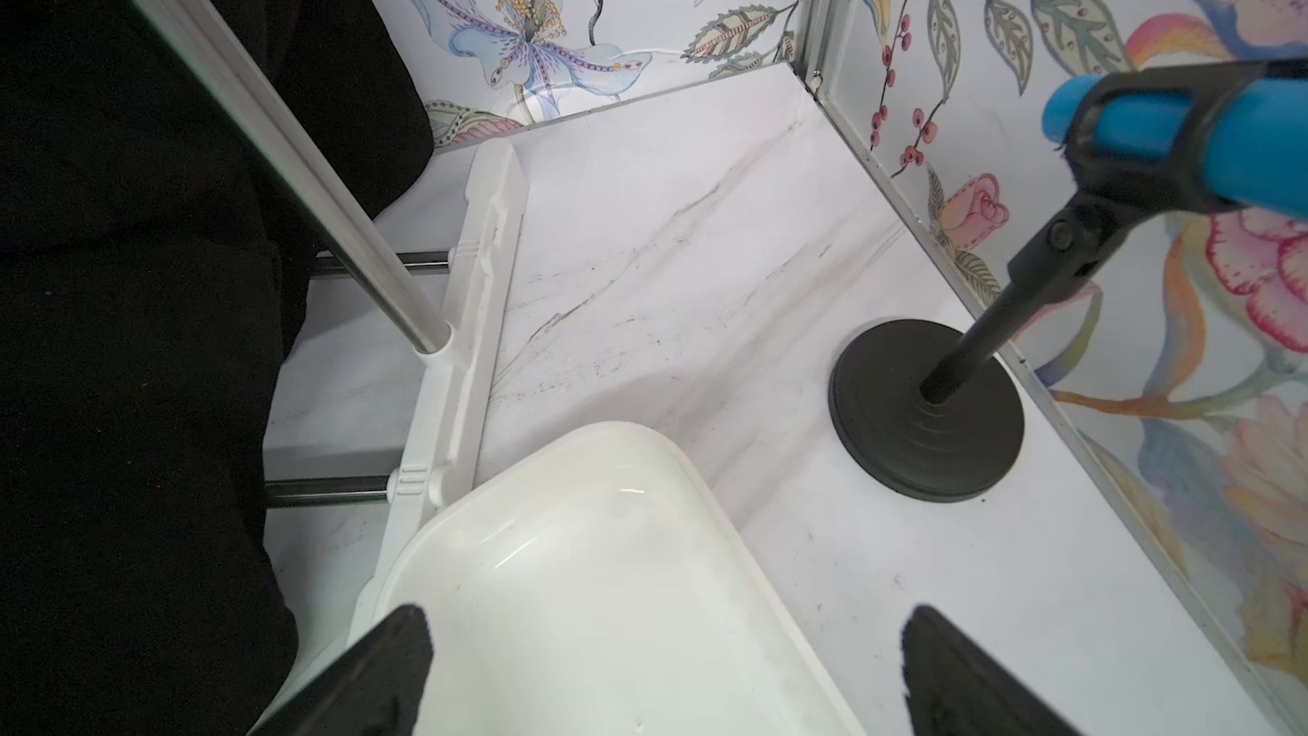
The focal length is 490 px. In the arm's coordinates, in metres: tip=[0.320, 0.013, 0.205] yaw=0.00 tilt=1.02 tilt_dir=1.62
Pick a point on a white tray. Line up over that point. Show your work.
White tray: at (627, 683)
Going straight down, the gripper lands at: (688, 665)
Gap right in the picture ≈ -0.032 m
Gap up in the picture ≈ -0.008 m
Picture right, in the arm's axes = (cos(yaw), sin(yaw)) = (cos(0.00), sin(0.00)) = (1.000, 0.000)
Picture up, in the arm's axes = (-sin(yaw), cos(yaw)) = (0.000, 1.000)
Move = gap right × picture right + gap up × picture up = -0.032 × (1.000, 0.000) + (-0.008) × (0.000, 1.000) = (-0.032, -0.008) m
New position = tip + move = (0.320, 0.013) + (-0.032, -0.008) = (0.288, 0.005) m
Length of the move = √((-0.032)² + (-0.008)²) = 0.033 m
Lined up before the move (within 0.02 m)? 0.033 ≥ 0.02, so no
